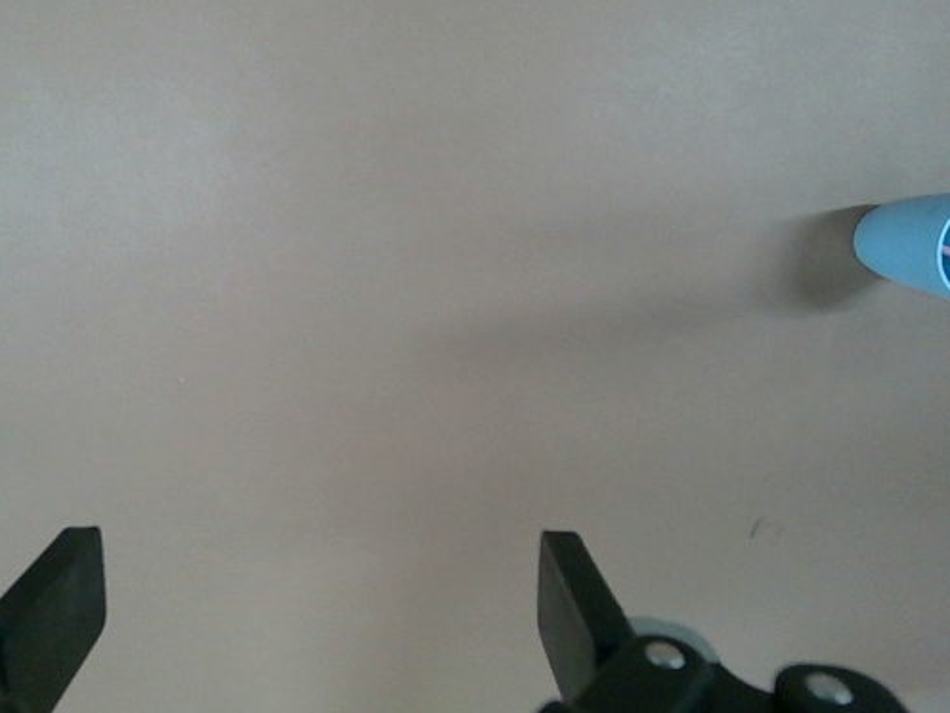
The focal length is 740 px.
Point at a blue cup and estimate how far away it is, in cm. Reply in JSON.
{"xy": [916, 243], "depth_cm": 50.3}
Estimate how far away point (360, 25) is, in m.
0.559
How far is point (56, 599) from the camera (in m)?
0.130
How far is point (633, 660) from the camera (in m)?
0.107
